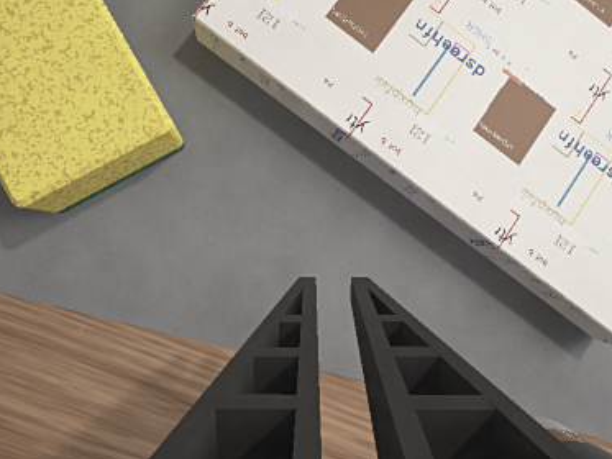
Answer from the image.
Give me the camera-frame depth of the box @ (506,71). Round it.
19 centimetres
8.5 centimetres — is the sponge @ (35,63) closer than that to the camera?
no
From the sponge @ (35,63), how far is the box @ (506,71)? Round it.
18 centimetres
